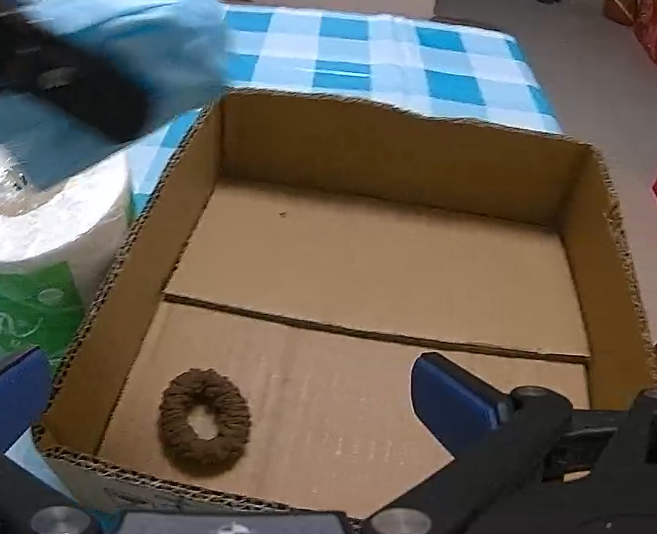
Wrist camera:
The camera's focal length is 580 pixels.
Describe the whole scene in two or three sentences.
An open cardboard box sits on a table covered with a blue and white checked cloth, and a brown ring-shaped fabric item lies inside it. A white roll with green packaging stands to the left of the box. Black gripper parts with blue tips are in the foreground, and a blurry light blue item held by something black is at the upper left.
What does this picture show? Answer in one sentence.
A robot gripper is positioned over an open cardboard box with a brown, ring-shaped fabric item inside.
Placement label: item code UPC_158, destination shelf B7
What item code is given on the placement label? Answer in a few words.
UPC_158
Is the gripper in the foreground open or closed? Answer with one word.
Open
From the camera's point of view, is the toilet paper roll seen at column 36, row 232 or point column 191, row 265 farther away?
I'd go with point column 191, row 265.
